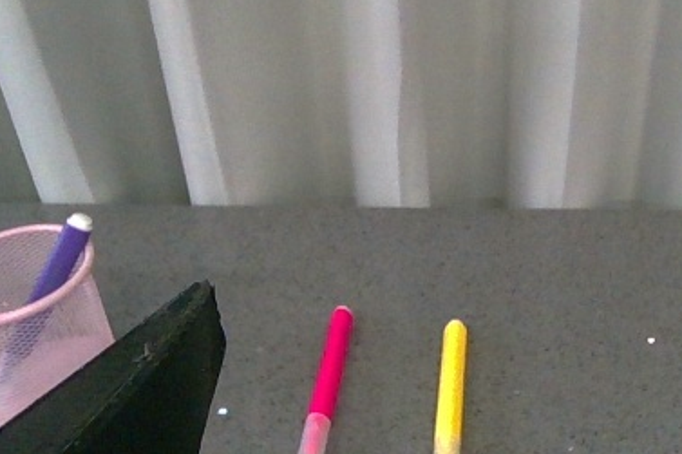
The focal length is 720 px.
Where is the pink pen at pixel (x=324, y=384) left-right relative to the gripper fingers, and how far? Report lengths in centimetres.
left by 9 centimetres
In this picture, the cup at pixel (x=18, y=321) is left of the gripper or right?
left
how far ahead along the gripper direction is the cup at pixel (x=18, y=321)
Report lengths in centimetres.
21 centimetres
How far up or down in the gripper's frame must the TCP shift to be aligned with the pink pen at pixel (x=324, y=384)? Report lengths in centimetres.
down by 29 centimetres
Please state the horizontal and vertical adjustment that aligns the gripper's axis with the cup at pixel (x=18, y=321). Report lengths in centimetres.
left by 24 centimetres; down by 21 centimetres
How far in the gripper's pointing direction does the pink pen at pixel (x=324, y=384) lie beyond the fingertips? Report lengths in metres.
0.24 metres
